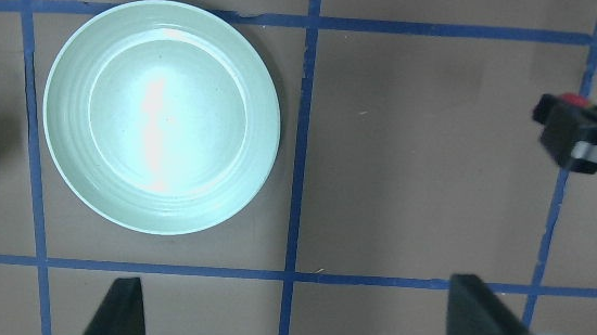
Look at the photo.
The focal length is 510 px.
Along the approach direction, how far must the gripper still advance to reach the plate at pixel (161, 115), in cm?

28.3 cm

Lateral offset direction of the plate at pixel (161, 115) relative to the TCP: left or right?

Left

